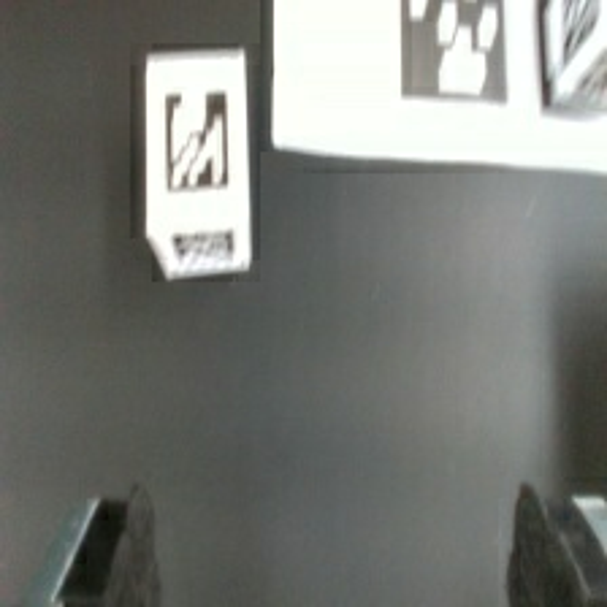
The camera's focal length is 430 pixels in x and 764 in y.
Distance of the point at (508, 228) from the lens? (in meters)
0.175 meters
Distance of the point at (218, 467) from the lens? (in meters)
0.154 meters
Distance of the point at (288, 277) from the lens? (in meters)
0.164 meters
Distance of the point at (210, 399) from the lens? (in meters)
0.156 meters
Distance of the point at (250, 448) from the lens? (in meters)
0.155 meters
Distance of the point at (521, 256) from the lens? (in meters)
0.175 meters
